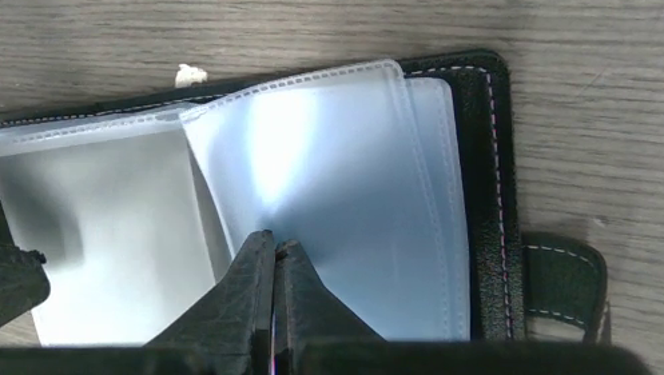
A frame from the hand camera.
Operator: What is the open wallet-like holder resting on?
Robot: A wood-grain surface
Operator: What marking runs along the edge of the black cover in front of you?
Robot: A line of light stitching
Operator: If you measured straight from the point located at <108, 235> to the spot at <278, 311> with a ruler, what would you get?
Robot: about 0.086 m
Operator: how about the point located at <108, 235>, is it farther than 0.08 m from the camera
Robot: yes
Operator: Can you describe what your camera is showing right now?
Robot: My dark gripper is over an open black holder with clear plastic sleeves, lying on a greyish-brown wood-grain surface.
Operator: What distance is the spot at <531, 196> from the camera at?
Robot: about 0.125 m
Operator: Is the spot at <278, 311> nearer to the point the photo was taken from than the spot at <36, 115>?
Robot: yes
